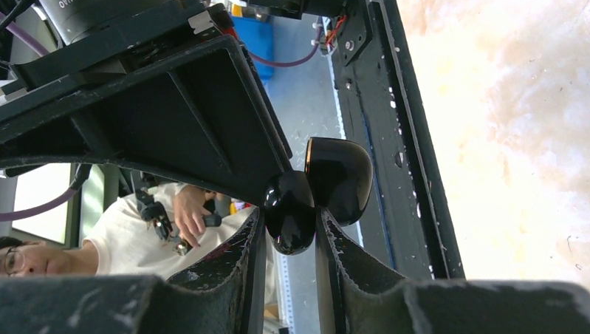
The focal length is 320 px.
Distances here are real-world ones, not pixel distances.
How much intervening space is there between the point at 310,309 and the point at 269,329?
23.6cm

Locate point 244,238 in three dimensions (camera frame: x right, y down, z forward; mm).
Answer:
(-16, 23, 102)

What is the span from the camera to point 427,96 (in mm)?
320

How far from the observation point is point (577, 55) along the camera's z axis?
196 millimetres

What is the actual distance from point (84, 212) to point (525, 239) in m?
5.013

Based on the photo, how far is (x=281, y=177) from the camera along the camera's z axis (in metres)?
0.134

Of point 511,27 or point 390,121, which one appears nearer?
point 511,27

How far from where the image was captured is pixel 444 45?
0.975ft

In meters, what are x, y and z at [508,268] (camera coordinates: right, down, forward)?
(0.165, 0.079, 0.241)

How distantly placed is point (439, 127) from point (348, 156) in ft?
0.670

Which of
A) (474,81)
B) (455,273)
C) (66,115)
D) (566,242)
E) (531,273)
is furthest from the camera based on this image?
(455,273)

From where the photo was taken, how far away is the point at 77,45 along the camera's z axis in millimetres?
129

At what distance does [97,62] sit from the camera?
0.133 meters

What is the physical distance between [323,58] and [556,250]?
1.405ft

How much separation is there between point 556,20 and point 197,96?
0.777ft

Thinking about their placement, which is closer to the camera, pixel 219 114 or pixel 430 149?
pixel 219 114

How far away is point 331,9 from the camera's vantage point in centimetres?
45.1

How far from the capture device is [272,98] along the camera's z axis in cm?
82.2

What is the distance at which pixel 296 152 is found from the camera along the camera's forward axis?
66.5 cm

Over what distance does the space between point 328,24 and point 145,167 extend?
1.568 ft

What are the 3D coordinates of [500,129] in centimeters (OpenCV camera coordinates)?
(16.1, -2.9, 24.5)

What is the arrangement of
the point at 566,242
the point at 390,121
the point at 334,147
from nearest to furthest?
the point at 334,147, the point at 566,242, the point at 390,121
